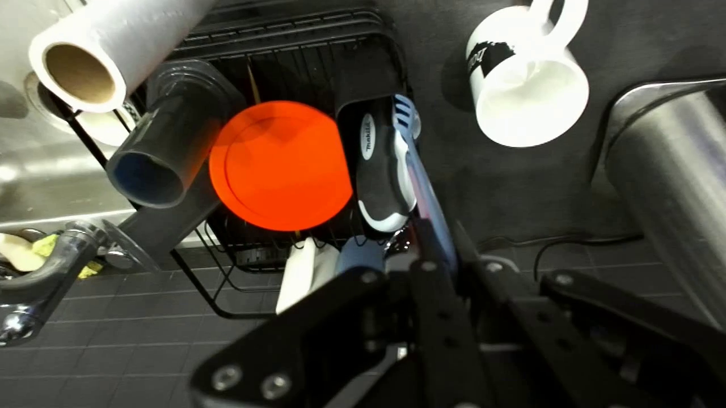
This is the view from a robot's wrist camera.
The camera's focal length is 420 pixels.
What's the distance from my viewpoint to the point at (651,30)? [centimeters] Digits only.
39.2
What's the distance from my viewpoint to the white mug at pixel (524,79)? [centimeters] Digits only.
40.0
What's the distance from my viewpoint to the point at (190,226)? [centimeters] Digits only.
48.2
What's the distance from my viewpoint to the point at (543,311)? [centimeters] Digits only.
9.8
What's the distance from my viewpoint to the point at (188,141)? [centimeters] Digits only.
37.1
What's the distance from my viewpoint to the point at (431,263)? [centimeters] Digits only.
12.8
